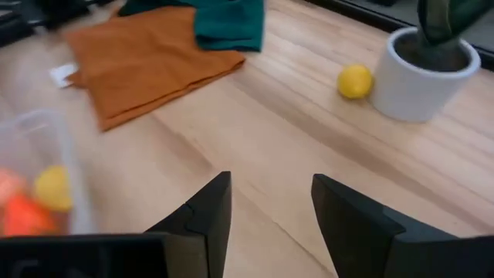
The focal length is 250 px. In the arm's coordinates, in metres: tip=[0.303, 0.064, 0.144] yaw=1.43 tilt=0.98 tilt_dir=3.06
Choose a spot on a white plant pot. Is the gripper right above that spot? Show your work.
White plant pot: at (414, 89)
Going straight down, the gripper lands at: (270, 256)
Offset right in the image ≈ 0.172 m
Offset up in the image ≈ 0.164 m
Image right, in the arm's axes = (cos(yaw), sin(yaw)) = (cos(1.43), sin(1.43)) = (0.140, 0.990)
Image up, in the arm's axes = (-sin(yaw), cos(yaw)) = (-0.990, 0.140)
Move = offset right * image right + offset up * image up = 0.172 * (0.140, 0.990) + 0.164 * (-0.990, 0.140) = (-0.138, 0.193) m
Goal = tip + move = (0.303, 0.064) + (-0.138, 0.193) = (0.165, 0.257) m
Distance to move = sqrt((-0.138)^2 + 0.193^2) = 0.237 m
Lined up (within 0.02 m)? 0.237 >= 0.02, so no
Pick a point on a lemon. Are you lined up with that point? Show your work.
Lemon: at (356, 81)
Going straight down, the gripper lands at: (270, 256)
Offset right in the image ≈ 0.119 m
Offset up in the image ≈ 0.199 m
Image right, in the arm's axes = (cos(yaw), sin(yaw)) = (cos(1.43), sin(1.43)) = (0.140, 0.990)
Image up, in the arm's axes = (-sin(yaw), cos(yaw)) = (-0.990, 0.140)
Move = offset right * image right + offset up * image up = 0.119 * (0.140, 0.990) + 0.199 * (-0.990, 0.140) = (-0.180, 0.146) m
Goal = tip + move = (0.303, 0.064) + (-0.180, 0.146) = (0.123, 0.210) m
Distance to move = sqrt((-0.180)^2 + 0.146^2) = 0.232 m
Lined up (within 0.02 m)? 0.232 >= 0.02, so no
